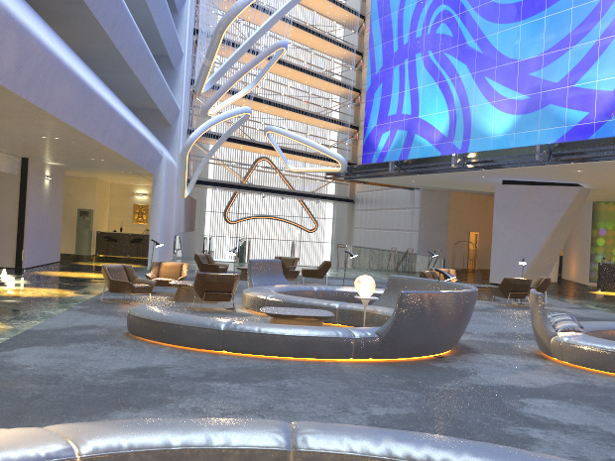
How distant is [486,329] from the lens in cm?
1713

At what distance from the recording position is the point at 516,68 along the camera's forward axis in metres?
31.2

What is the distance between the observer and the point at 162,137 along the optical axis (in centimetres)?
3955

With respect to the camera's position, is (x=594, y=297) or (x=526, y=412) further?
(x=594, y=297)

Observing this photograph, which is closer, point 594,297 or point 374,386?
point 374,386

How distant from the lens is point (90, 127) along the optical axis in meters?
18.4

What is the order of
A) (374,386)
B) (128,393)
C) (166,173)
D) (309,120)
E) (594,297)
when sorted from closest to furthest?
1. (128,393)
2. (374,386)
3. (594,297)
4. (166,173)
5. (309,120)

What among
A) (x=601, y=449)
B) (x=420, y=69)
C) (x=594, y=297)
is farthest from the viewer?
(x=420, y=69)

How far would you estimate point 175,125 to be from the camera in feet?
130

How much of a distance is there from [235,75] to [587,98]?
11.8 metres

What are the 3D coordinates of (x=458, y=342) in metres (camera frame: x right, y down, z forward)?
(2.52, 1.87, 14.76)

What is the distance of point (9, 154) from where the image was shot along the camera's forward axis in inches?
1018

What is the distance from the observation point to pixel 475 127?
33489 mm

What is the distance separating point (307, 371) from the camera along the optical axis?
10824mm

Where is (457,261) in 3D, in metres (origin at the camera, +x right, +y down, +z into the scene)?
(8.28, 1.69, 48.77)

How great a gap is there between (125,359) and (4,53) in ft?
14.0

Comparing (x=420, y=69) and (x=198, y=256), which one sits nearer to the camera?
(x=198, y=256)

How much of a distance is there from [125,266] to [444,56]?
21161 millimetres

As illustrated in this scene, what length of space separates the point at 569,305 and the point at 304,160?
113 feet

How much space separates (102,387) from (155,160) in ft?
74.4

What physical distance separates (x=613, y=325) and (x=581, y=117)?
13.9 metres

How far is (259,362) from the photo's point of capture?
11295mm

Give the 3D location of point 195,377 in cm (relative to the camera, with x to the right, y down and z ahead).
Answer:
(-126, 166, 992)
